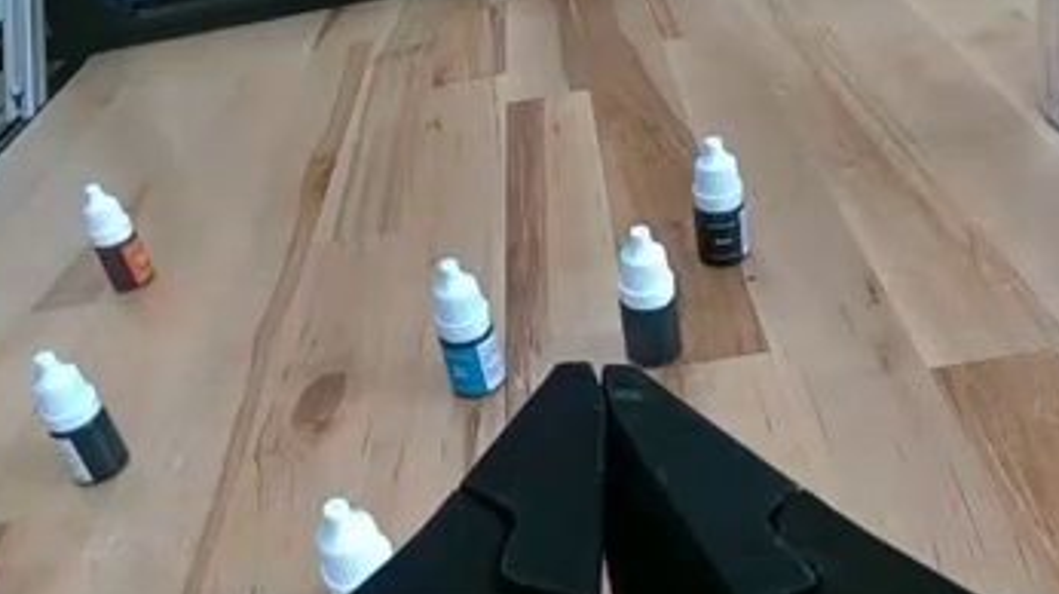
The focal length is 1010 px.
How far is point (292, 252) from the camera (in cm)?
44.3
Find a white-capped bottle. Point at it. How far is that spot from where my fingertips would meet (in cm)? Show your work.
Where the fingertips would meet: at (591, 404), depth ≈ 10.9 cm
White-capped bottle: at (466, 326), depth ≈ 32.3 cm
Ahead = object depth − fingertip depth = 32.3 − 10.9 = 21.4 cm
Right of the fingertips ≈ -1.9 cm
Down from the fingertips ≈ 1.1 cm
Total distance = √(ahead² + right² + down²) = √(21.4² + (-1.9)² + 1.1²) = 21.5 cm
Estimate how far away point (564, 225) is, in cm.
41.9
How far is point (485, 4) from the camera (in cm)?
67.4
